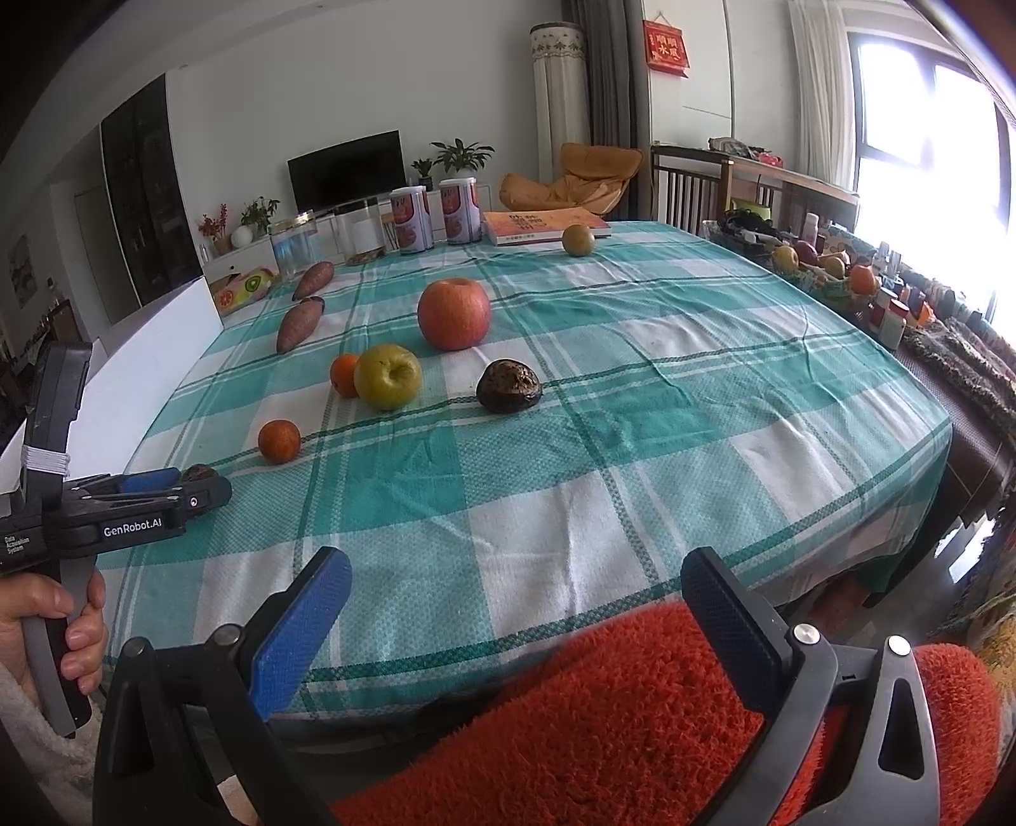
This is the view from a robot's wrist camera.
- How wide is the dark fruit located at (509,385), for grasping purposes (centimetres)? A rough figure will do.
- 4 cm
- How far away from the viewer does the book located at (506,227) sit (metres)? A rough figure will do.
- 0.60 m
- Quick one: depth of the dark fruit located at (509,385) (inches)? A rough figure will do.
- 10 in
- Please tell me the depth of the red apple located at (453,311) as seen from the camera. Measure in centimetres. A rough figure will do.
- 31 cm
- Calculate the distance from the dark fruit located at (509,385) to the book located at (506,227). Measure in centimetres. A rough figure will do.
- 48 cm
